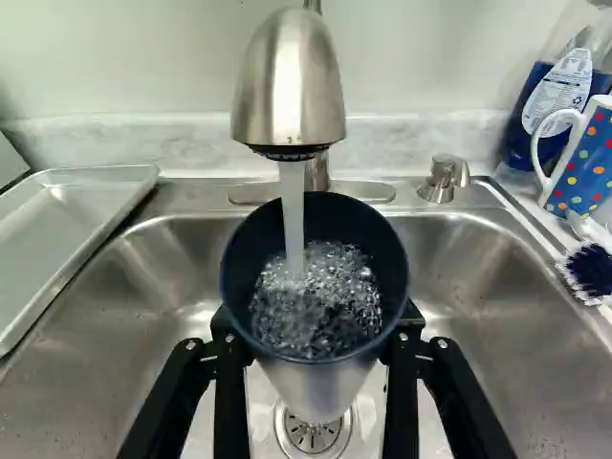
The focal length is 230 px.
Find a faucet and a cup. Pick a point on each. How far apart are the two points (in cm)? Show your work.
Faucet: at (449, 169), depth ≈ 31.4 cm
Cup: at (570, 186), depth ≈ 29.4 cm
Gap across the image ≈ 15.5 cm
Depth gap = 31.4 - 29.4 = 2.0 cm
Straight-line distance = √(gap across the image² + depth gap²) = √(15.5² + 2.0²) = 15.6 cm
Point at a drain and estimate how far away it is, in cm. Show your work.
Position in the image: (302, 440)
Opposite edges: (276, 428), (349, 435)
Span in the image = √((349 - 276)² + (435 - 428)²) = 73 px
Real span ≈ 10.5 cm
Depth = focal length × real span / span in the image = 230 × 10.5 / 73 = 33.1 cm
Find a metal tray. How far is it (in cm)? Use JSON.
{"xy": [58, 214], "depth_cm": 34.0}
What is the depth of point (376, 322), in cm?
12.9
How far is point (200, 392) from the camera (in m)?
0.118
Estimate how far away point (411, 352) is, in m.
0.116
